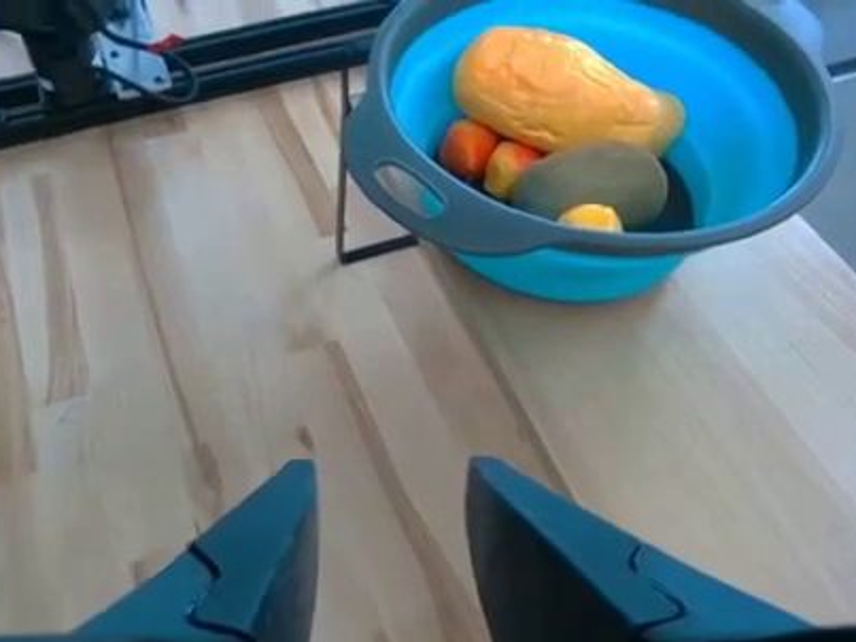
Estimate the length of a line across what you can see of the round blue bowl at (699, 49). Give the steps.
Real size ≈ 19.7 cm
Opposite edges: (347, 150), (835, 150)
Apparent size = 835 − 347 = 488 px
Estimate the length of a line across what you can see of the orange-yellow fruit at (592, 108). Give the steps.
Real size ≈ 11.5 cm
Opposite edges: (462, 57), (674, 140)
Apparent size = √((674 − 462)² + (140 − 57)²) = 228 px
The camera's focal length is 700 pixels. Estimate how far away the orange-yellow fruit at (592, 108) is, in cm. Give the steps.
Distance from the camera = focal length × real size ÷ apparent size = 700 × 11.5 ÷ 228 = 35.3 cm
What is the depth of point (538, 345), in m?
0.324
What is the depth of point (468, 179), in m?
0.364
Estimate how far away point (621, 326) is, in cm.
32.9
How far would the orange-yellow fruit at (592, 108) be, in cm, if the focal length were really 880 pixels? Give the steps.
Distance from the camera = focal length × real size ÷ apparent size = 880 × 11.5 ÷ 228 = 44.4 cm
